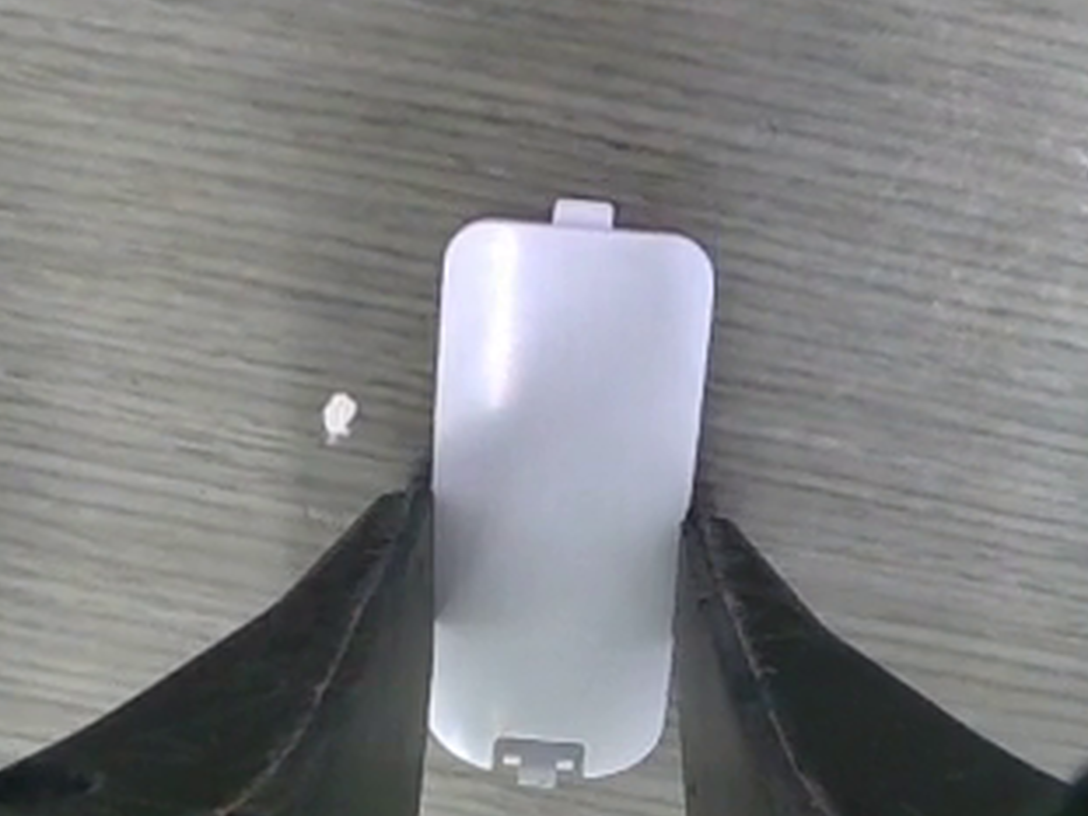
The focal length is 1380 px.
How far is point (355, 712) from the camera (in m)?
0.090
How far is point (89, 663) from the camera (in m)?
0.159
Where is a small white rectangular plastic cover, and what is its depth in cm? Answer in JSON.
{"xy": [578, 323], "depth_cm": 13.6}
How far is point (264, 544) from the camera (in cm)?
15.2
